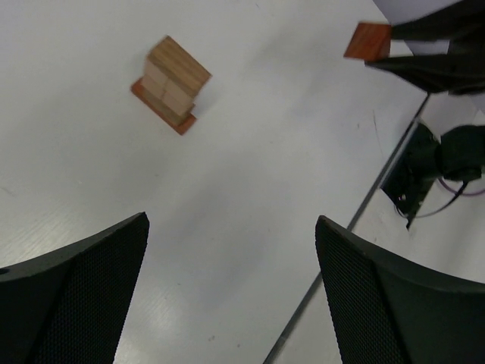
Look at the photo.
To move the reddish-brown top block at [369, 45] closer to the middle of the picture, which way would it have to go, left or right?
left
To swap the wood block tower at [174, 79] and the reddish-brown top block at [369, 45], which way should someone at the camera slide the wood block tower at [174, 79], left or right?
right
